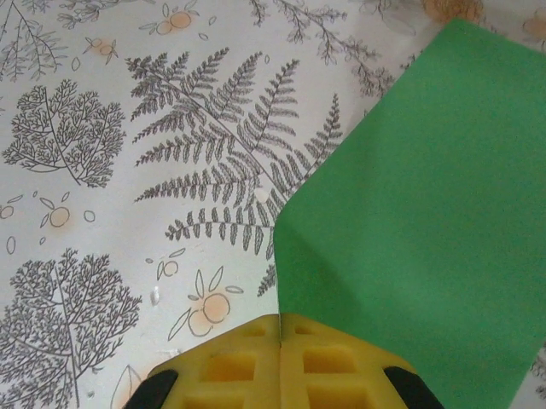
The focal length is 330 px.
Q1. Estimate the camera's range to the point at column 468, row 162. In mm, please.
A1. About 136 millimeters from the camera.

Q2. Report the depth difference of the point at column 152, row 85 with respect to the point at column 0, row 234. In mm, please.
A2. The gap is 24 millimeters.

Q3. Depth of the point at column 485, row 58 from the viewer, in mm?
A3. Approximately 154 millimeters.

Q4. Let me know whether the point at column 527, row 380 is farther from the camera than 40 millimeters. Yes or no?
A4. yes

